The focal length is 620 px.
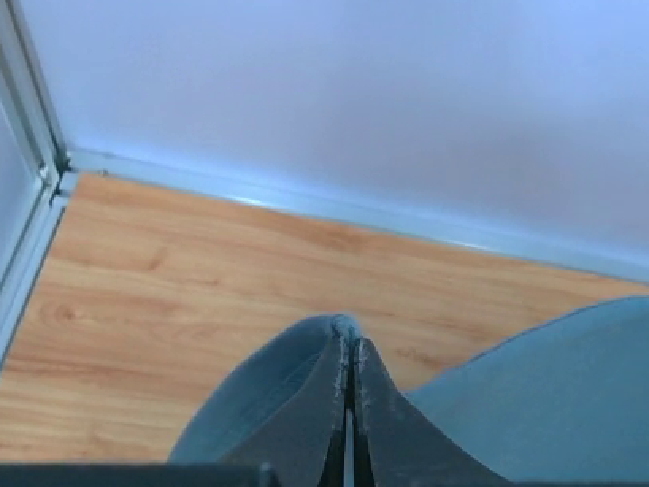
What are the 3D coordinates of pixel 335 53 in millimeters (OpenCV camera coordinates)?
(9, -152, 502)

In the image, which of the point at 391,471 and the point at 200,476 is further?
the point at 391,471

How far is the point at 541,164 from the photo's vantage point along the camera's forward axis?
1.906ft

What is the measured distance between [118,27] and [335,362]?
1.525 feet

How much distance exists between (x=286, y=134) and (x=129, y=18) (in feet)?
0.550

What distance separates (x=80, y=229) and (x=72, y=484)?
607 millimetres

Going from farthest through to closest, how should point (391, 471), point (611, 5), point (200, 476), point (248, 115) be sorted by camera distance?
point (248, 115) → point (611, 5) → point (391, 471) → point (200, 476)

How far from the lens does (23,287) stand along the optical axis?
577 millimetres

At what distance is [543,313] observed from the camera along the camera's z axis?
63.4 cm

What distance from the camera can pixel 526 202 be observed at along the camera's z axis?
0.633 meters

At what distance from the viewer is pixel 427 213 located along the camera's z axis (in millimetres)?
673

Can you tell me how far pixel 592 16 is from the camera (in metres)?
0.439

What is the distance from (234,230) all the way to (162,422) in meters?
0.200

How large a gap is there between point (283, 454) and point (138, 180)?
0.598 meters

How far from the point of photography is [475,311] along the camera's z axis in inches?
24.50

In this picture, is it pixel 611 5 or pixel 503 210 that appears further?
pixel 503 210

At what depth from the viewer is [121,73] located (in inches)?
21.95

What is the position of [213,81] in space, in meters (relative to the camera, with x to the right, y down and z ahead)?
(-0.096, -0.140, 0.549)

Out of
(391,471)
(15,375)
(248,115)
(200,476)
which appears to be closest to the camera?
(200,476)

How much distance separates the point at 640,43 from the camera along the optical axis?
451 mm

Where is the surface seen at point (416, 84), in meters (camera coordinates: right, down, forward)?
(0.077, -0.132, 0.518)

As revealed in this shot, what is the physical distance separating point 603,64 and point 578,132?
76mm

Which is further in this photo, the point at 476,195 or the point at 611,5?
the point at 476,195
